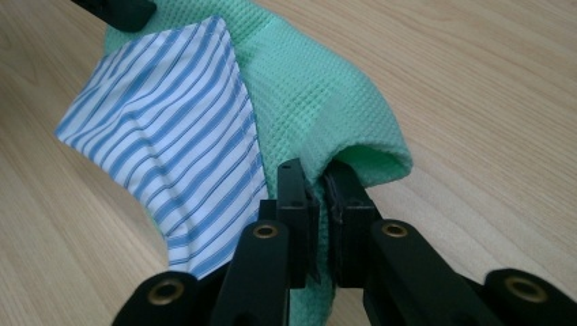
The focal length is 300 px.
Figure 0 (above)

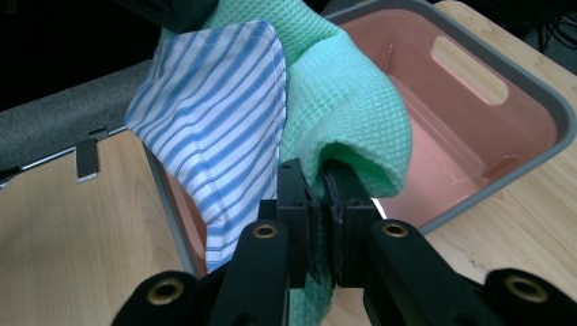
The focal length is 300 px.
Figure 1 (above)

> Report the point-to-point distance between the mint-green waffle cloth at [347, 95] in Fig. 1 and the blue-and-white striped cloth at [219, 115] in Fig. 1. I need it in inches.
about 2.4 in
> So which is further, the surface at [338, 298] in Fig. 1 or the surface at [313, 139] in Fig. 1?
the surface at [338, 298] in Fig. 1
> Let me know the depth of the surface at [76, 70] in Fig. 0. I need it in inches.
about 8.4 in
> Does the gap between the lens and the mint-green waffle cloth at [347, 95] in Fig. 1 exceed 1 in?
yes
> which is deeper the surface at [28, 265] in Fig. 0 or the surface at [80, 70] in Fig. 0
the surface at [80, 70] in Fig. 0
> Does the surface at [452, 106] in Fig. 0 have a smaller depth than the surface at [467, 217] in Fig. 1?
yes
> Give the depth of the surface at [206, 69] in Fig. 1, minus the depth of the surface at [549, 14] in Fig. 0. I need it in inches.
-3.0 in
